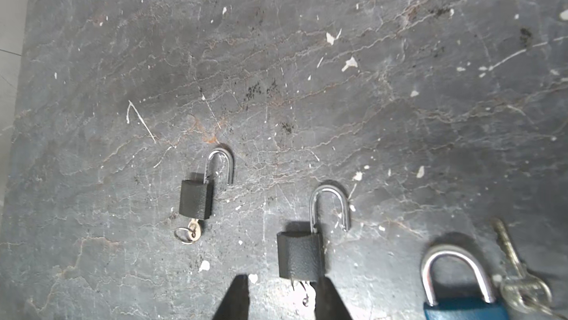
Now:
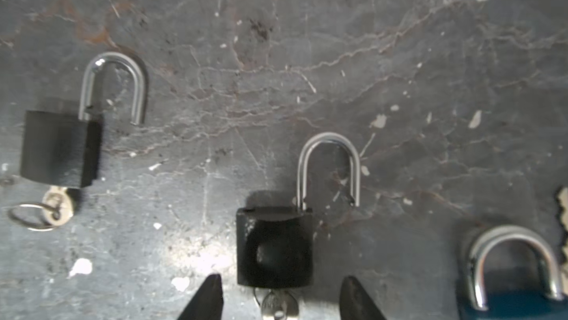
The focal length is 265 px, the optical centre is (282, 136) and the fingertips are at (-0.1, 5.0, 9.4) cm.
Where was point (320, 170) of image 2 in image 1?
[325, 208]
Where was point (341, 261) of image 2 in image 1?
[343, 268]
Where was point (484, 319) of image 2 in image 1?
[429, 310]
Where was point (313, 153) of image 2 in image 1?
[318, 198]
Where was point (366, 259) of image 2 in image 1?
[359, 268]
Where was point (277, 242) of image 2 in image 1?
[298, 252]
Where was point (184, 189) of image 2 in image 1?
[253, 221]
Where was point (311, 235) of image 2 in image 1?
[322, 250]
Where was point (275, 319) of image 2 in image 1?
[304, 304]
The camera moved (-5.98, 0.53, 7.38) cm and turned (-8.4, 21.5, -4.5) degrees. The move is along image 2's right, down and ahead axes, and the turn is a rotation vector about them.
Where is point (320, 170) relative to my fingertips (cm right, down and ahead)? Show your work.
Match in image 1: (325, 208)
Lens distortion: small
Without the rotation = (325, 208) rotated by (8.4, -21.5, 4.5) degrees = (220, 167)
Disparity in x = 220 - 320 = -100 px
Pixels from centre = 220 - 282 = -62 px
Depth = (focal length * move right - pixels from centre * move ahead) / disparity = (265 * (-5.98) - (-62) * 7.38) / (-100) = (-1584.7 - (-457.56)) / (-100) = -1127.14 / (-100) = 11.3 cm
Right of the camera = (x - centre x) * depth / focal length = (320 - 282) * 11.3 / 265 = 1.6 cm
Down from the camera = (y - centre y) * depth / focal length = (170 - 136) * 11.3 / 265 = 1.4 cm
From the fingertips = (right, down, depth) - fingertips = (1.6, 1.4, 11.3) - (-0.1, 5.0, 9.4) = (1.7, -3.6, 1.9) cm
Would the fingertips close on that exact spot? no
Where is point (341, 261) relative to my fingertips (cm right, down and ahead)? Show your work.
Match in image 1: (343, 268)
Lens distortion: small
Without the rotation = (343, 268) rotated by (8.4, -21.5, 4.5) degrees = (233, 222)
Disparity in x = 233 - 341 = -108 px
Pixels from centre = 233 - 282 = -49 px
Depth = (focal length * move right - pixels from centre * move ahead) / disparity = (265 * (-5.98) - (-49) * 7.38) / (-108) = (-1584.7 - (-361.62)) / (-108) = -1223.08 / (-108) = 11.3 cm
Right of the camera ~ 2.5 cm
Down from the camera ~ 5.0 cm
From the fingertips = (right, down, depth) - fingertips = (2.5, 5.0, 11.3) - (-0.1, 5.0, 9.4) = (2.6, 0.0, 1.9) cm
Would the fingertips close on that exact spot? no
